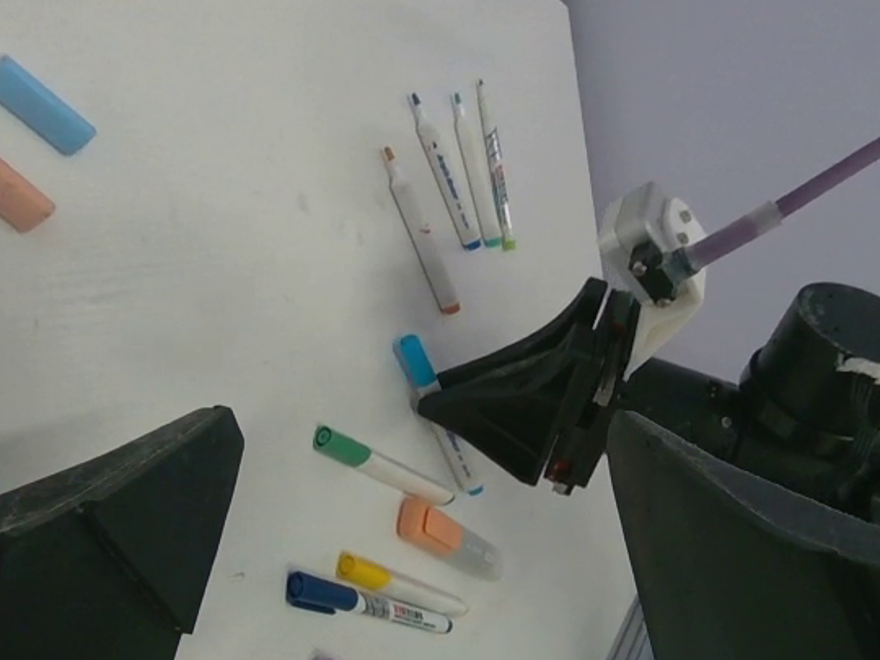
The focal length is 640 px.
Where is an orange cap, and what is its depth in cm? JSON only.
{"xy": [431, 525], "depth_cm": 35.7}
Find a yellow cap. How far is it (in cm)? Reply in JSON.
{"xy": [365, 572], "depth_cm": 31.3}
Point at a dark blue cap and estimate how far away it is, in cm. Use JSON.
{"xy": [320, 592], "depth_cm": 28.3}
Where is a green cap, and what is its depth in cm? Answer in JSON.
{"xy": [339, 444], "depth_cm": 30.5}
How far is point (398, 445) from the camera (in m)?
0.361
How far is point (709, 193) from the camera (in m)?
0.732
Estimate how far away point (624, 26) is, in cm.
75.0
